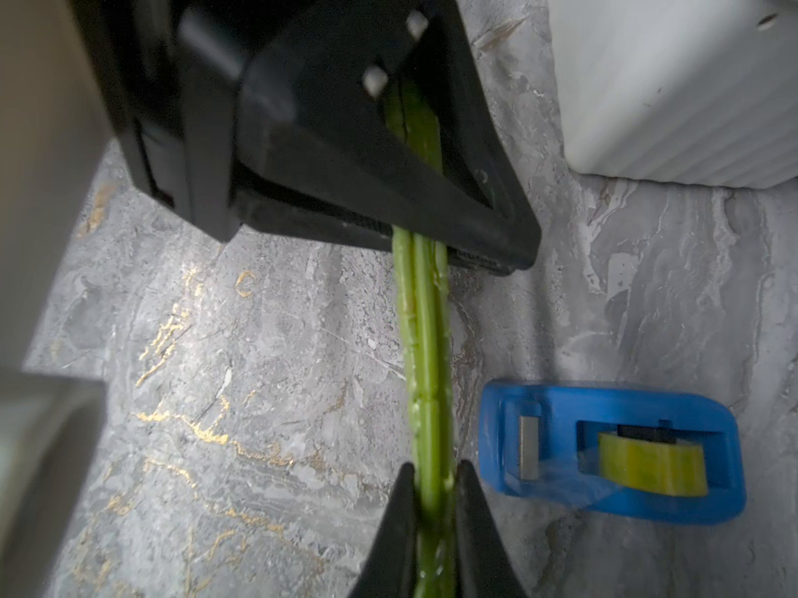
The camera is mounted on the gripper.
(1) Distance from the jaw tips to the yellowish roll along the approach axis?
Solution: Roughly 1.3 in.
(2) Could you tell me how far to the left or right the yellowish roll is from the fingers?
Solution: Around 3.6 in right.
